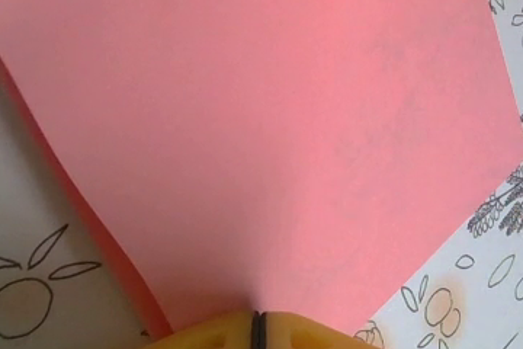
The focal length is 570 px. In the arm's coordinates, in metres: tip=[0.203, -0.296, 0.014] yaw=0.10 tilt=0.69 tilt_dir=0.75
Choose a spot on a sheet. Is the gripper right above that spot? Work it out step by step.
Sheet: at (241, 73)
Going straight down, the gripper lands at: (249, 334)
Error right in the image ≈ -0.003 m
Error up in the image ≈ 0.043 m
Image right, in the arm's axes = (cos(yaw), sin(yaw)) = (cos(0.10), sin(0.10)) = (0.995, 0.100)
Image up, in the arm's axes = (-sin(yaw), cos(yaw)) = (-0.100, 0.995)
Move = error right × image right + error up × image up = -0.003 × (0.995, 0.100) + 0.043 × (-0.100, 0.995) = (-0.007, 0.042) m
New position = tip + move = (0.203, -0.296) + (-0.007, 0.042) = (0.196, -0.254) m
Length of the move = √((-0.007)² + 0.042²) = 0.043 m
Lined up (within 0.02 m)? 0.043 ≥ 0.02, so no
